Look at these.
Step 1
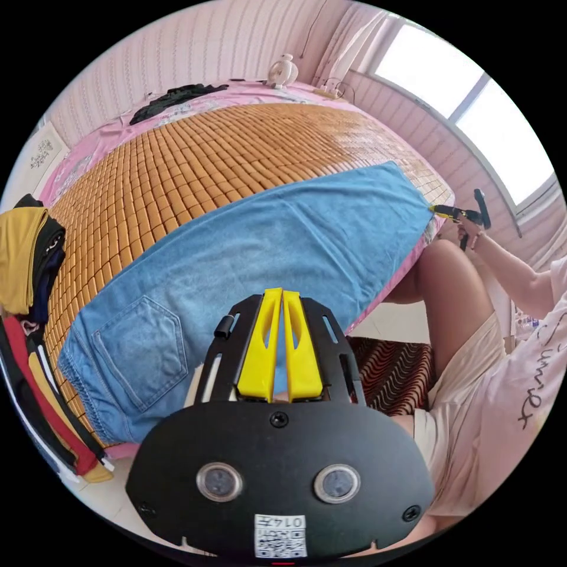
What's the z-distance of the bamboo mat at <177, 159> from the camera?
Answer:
28 cm
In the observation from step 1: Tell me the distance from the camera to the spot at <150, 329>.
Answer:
18 cm
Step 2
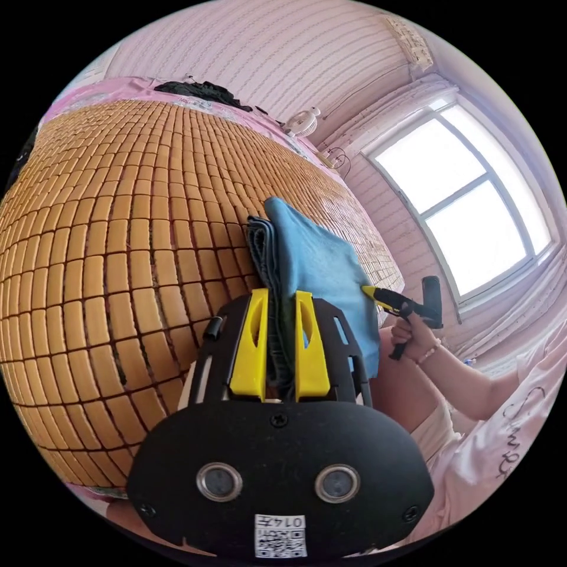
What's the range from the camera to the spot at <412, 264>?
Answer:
147 cm
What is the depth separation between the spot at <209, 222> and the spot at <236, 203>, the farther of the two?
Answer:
5 cm
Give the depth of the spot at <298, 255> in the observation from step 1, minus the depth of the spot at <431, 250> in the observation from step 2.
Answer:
-106 cm
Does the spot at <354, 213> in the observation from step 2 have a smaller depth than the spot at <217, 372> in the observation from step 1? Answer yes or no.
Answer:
no
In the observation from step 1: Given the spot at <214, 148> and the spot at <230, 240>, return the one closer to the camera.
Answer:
the spot at <230, 240>
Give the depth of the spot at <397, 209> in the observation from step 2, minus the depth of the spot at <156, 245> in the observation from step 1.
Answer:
125 cm
